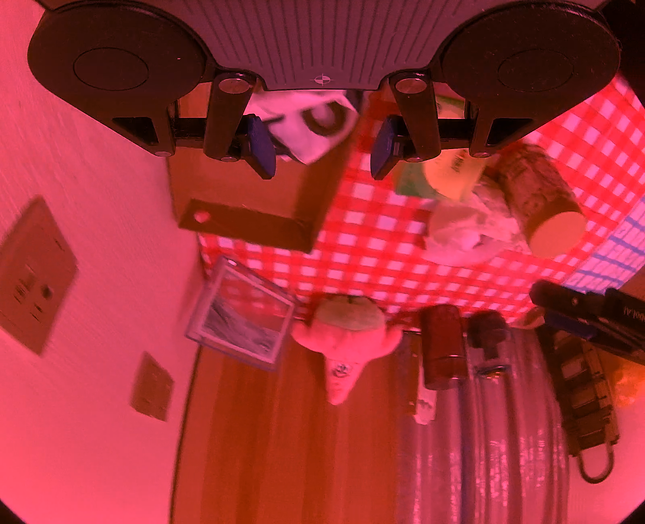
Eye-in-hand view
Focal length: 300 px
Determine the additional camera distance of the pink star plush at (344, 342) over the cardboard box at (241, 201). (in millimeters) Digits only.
139
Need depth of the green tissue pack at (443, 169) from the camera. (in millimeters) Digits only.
300
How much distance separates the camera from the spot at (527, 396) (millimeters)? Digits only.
1580
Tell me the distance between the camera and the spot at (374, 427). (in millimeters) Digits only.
626
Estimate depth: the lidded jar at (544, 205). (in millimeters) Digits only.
295
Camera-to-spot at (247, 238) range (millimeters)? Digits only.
444
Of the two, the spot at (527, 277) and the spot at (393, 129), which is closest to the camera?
spot at (393, 129)
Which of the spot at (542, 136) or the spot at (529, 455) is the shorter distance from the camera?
spot at (542, 136)
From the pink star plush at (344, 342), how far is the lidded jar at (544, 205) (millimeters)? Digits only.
455
